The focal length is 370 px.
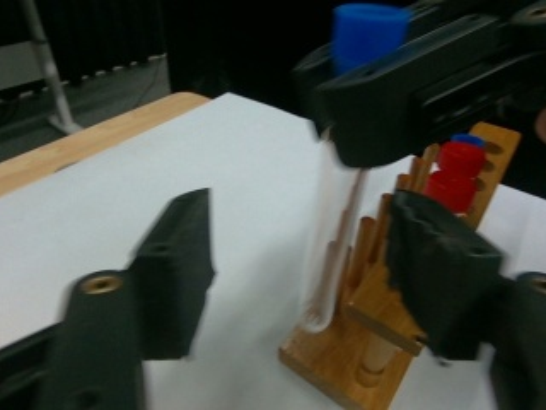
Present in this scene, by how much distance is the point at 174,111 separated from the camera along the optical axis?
21.41 inches

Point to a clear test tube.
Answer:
(331,238)

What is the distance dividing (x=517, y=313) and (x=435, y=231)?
21 mm

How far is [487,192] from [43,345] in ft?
0.82

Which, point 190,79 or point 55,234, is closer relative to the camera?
point 55,234

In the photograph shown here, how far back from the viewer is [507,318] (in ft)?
0.22

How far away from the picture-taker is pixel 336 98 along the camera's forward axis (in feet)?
0.28

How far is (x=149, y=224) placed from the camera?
324 mm

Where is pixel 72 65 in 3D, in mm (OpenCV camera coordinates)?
(-1117, -775, 2032)

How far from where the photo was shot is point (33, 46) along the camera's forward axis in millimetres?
1451

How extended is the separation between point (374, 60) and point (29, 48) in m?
1.81

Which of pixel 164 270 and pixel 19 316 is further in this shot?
pixel 19 316

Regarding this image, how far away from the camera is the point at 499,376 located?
0.223 feet

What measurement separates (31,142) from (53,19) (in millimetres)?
724

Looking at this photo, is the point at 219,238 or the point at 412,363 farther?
the point at 219,238

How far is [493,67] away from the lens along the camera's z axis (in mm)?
83

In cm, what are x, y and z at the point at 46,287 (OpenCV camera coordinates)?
(-16.5, 6.0, 26.6)

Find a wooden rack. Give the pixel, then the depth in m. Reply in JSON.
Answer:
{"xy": [381, 315], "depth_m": 0.162}

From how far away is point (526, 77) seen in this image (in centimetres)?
8.4
